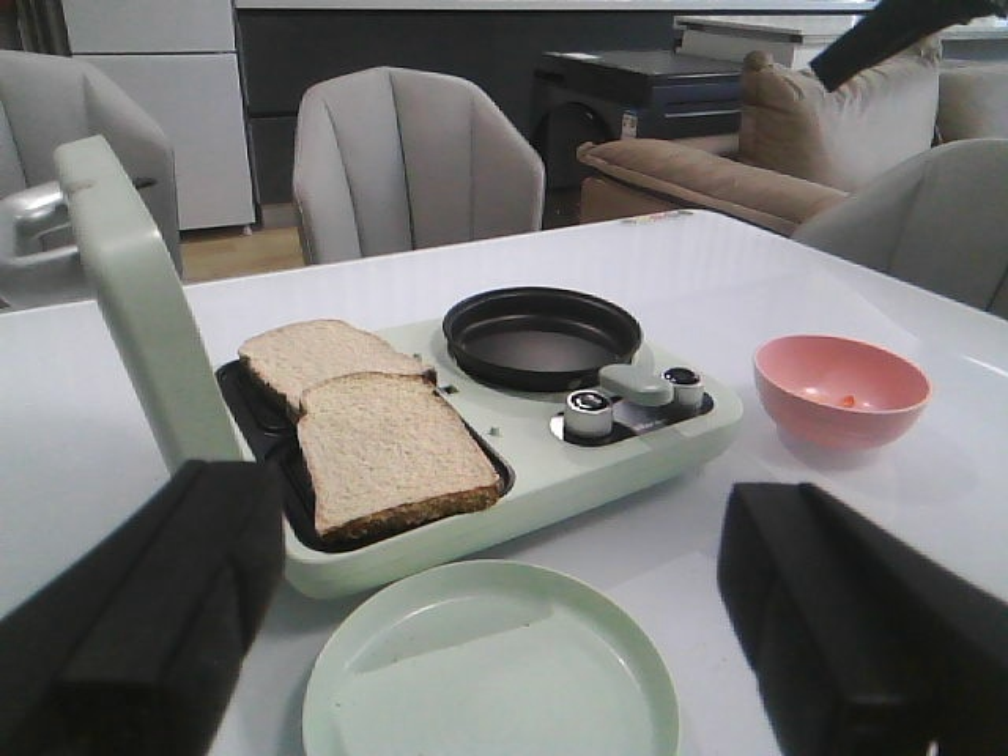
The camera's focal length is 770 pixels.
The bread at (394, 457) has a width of 10.2 cm.
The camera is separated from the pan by 66.8 cm.
